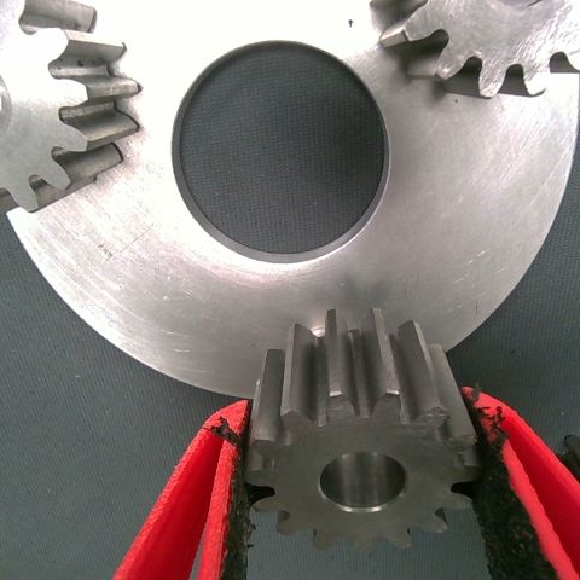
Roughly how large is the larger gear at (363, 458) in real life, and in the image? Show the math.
Actual size ~ 4.2 cm
Edges: (363, 322), (363, 546)
Size in pixels = 546 - 322 = 224 px
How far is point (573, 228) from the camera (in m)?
0.124
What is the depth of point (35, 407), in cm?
14.7
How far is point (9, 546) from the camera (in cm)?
17.3
